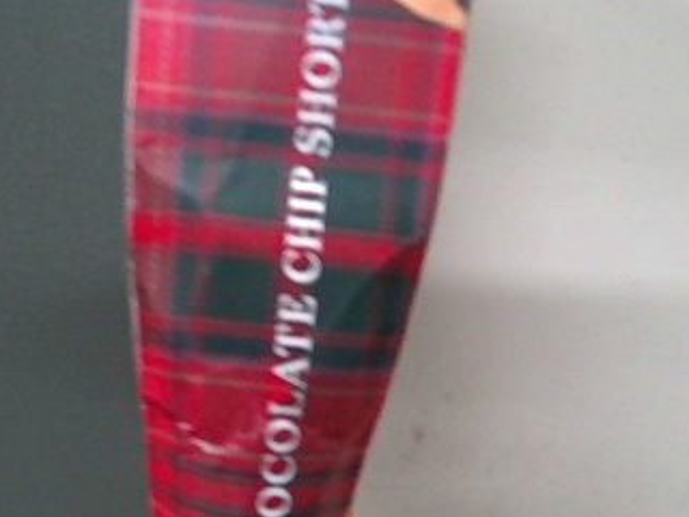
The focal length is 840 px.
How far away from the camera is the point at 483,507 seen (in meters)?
0.230

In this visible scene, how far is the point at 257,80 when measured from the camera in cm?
8.4

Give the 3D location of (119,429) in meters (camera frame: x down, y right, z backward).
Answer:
(0.046, -0.061, -0.219)

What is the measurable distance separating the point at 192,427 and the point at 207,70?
0.038 meters

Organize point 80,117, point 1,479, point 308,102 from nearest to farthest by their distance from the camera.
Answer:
1. point 308,102
2. point 80,117
3. point 1,479

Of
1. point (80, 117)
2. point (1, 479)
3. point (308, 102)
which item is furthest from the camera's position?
point (1, 479)

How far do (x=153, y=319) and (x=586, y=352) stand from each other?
0.156 meters

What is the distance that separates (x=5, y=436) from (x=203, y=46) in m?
0.169

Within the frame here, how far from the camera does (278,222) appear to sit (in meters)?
0.086

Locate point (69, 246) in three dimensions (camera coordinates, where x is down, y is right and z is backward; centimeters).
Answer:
(-0.3, -6.9, -20.7)

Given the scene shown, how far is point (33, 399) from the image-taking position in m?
0.215

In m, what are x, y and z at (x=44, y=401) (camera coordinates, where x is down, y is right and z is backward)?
(0.038, -0.080, -0.216)

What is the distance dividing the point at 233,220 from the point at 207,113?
11 millimetres

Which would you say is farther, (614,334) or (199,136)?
(614,334)

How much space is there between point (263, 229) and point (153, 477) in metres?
0.036

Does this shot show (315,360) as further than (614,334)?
No

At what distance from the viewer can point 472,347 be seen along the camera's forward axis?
0.716 feet

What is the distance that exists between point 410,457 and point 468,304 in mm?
45

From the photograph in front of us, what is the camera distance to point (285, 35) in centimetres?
8.3

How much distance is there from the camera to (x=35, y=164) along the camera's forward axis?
20.1 centimetres

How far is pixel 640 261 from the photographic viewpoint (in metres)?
0.216

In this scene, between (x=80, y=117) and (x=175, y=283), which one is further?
(x=80, y=117)

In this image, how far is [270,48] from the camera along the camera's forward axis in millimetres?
83
